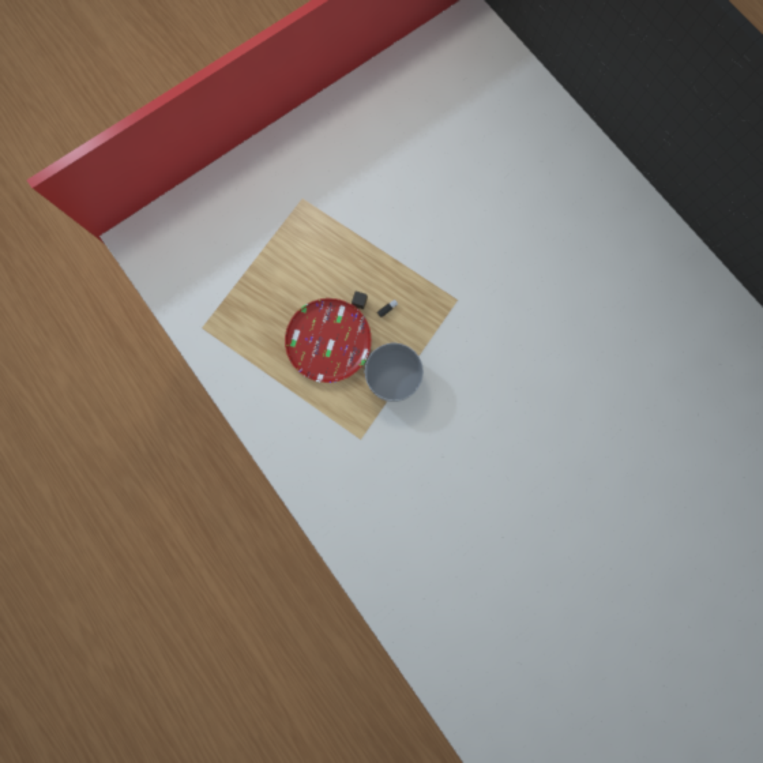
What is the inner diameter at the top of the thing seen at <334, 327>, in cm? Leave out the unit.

17.8

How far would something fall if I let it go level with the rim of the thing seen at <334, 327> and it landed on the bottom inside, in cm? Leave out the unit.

1.2

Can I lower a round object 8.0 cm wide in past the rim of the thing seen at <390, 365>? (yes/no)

yes

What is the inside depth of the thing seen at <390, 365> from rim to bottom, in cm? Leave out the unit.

4.4

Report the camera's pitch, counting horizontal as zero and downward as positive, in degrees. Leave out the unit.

81

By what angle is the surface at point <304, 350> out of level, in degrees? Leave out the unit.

0

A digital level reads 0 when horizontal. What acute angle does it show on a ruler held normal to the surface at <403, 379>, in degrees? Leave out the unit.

90

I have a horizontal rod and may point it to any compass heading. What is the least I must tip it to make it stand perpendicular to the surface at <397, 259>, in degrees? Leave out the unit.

88

